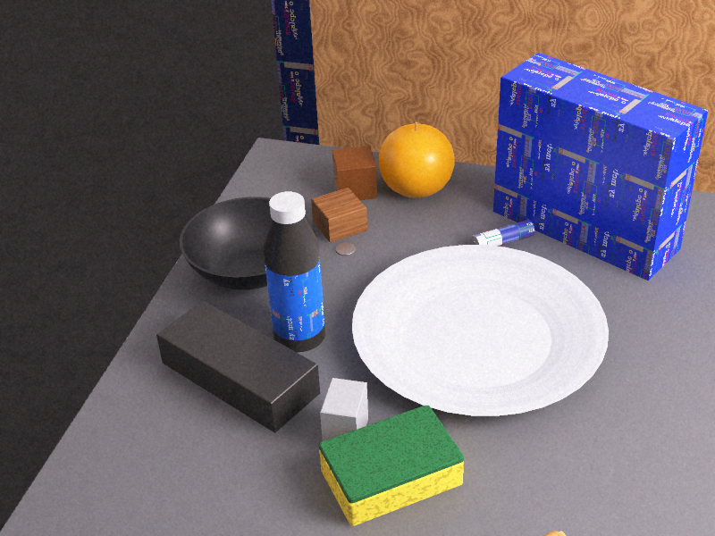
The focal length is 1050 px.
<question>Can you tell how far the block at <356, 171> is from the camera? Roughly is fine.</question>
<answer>114 centimeters</answer>
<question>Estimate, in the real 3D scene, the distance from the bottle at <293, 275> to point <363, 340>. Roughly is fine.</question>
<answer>9 centimeters</answer>
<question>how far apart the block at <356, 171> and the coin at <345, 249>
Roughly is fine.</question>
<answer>10 centimeters</answer>
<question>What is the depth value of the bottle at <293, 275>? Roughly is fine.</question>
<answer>92 centimeters</answer>
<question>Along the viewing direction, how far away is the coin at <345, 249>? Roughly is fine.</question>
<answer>110 centimeters</answer>
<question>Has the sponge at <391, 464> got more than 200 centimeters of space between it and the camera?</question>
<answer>no</answer>
